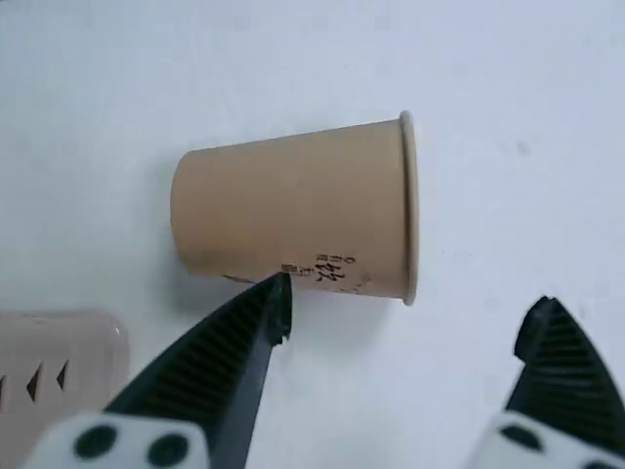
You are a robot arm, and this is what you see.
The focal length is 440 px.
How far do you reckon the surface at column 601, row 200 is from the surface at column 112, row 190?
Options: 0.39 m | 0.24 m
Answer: 0.24 m
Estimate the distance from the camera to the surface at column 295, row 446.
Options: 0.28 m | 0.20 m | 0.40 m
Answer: 0.20 m
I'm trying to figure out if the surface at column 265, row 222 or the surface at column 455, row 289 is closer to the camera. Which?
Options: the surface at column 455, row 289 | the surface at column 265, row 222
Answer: the surface at column 265, row 222
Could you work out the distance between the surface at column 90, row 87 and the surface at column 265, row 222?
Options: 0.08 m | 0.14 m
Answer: 0.14 m
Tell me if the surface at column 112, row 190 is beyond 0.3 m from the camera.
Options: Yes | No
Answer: No
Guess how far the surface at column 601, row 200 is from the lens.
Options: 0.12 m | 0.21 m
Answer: 0.21 m
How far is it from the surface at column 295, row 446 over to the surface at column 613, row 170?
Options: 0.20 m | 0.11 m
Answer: 0.20 m
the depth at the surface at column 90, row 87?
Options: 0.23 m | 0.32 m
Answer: 0.23 m
